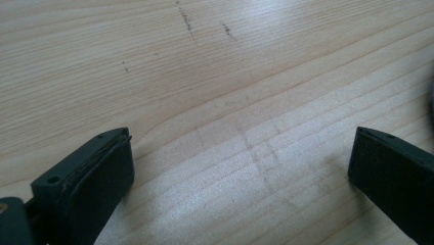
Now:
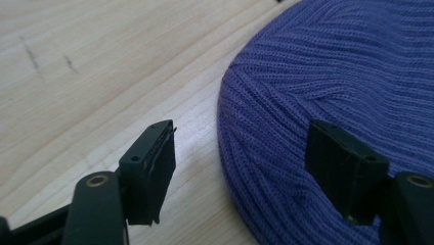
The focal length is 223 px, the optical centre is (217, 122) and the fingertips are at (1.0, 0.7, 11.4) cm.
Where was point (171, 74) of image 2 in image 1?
[351, 58]
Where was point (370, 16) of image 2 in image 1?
out of view
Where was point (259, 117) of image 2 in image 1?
out of view
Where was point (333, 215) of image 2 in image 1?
out of view
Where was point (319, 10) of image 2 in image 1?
out of view
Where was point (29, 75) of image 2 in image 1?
[180, 34]
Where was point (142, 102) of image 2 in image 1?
[318, 82]
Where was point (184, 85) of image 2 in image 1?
[369, 73]
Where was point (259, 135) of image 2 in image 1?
out of view
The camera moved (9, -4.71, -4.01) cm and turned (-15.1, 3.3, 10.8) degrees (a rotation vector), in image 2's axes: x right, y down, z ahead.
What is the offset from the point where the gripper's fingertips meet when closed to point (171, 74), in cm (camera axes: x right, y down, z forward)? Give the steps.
Match in image 1: (351, 58)
Lens distortion: small
Corrected for the turn = (351, 58) rotated by (15.1, -3.3, -10.8) degrees = (329, -36)
Shift in x = 329 - 171 = 158 px
Pixels from centre = 329 - 217 = 112 px
Depth = (focal length * move right - pixels from centre * move ahead) / shift = (223 * 9 - 112 * (-4.01)) / 158 = (2007 - (-449.12)) / 158 = 2456.12 / 158 = 15.5 cm
Right of the camera = (x - centre x) * depth / focal length = (171 - 217) * 15.5 / 223 = -3.2 cm
Down from the camera = (y - centre y) * depth / focal length = (74 - 122) * 15.5 / 223 = -3.3 cm
From the fingertips = (right, down, depth) - fingertips = (-3.2, -3.3, 15.5) - (1.0, 0.7, 11.4) = (-4.2, -4.0, 4.1) cm
If I closed now, would that point be between the fingertips? no
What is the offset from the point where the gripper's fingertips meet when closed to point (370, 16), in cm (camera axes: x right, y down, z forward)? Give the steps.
Match in image 1: out of view, so can't triangulate
Depth ≈ 15.3 cm
Right of the camera ≈ 10.6 cm
Down from the camera ≈ -7.4 cm
From the fingertips = (right, down, depth) - fingertips = (10.6, -7.4, 15.3) - (1.0, 0.7, 11.4) = (9.6, -8.1, 3.9) cm
If I closed now, would that point be between the fingertips? no
